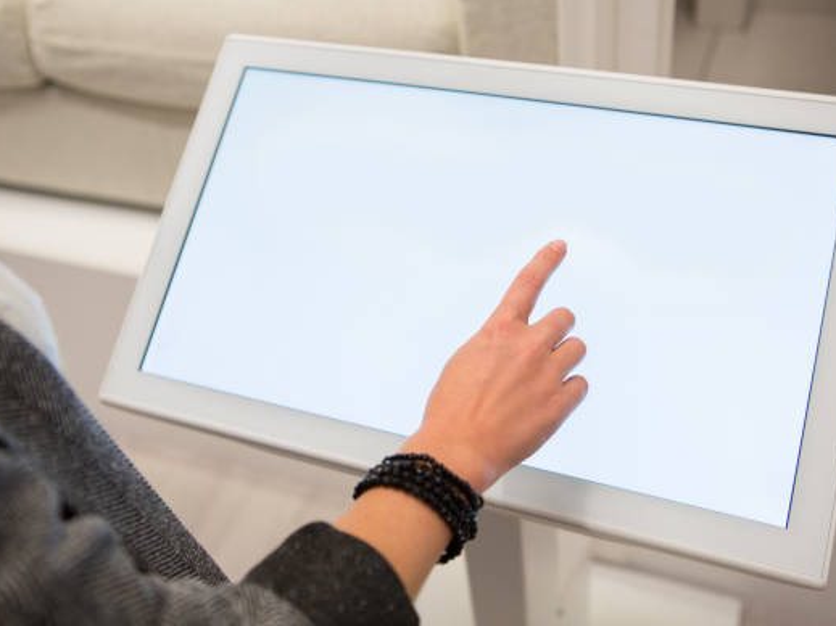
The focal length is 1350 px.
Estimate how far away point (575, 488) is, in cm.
93.5
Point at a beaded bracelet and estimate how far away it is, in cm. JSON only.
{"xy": [430, 493], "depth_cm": 83.0}
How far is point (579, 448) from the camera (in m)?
0.95
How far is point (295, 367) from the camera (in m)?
1.03
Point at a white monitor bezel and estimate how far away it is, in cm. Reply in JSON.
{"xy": [553, 486], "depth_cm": 93.8}
